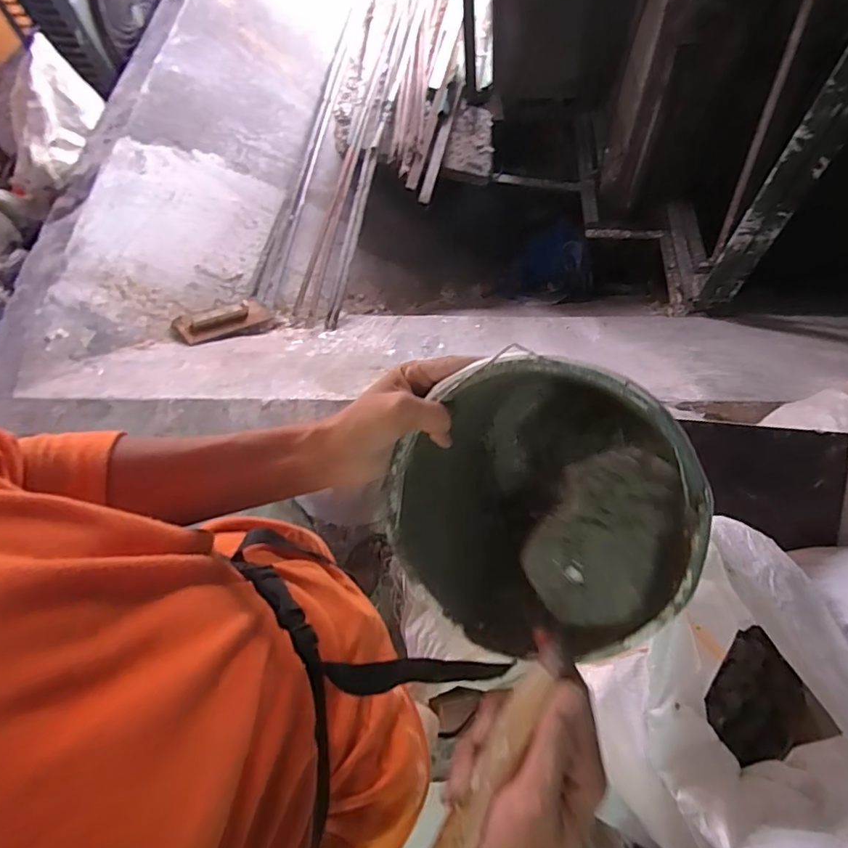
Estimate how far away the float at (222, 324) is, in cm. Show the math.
Opposite edges: (173, 332), (273, 311)
Real span ≈ 29.2 cm
Span in the image = √((273 − 173)² + (332 − 311)²) = 102 px
Focal length ≈ 510 px
Depth = focal length × real span / span in the image = 510 × 29.2 / 102 = 146.0 cm
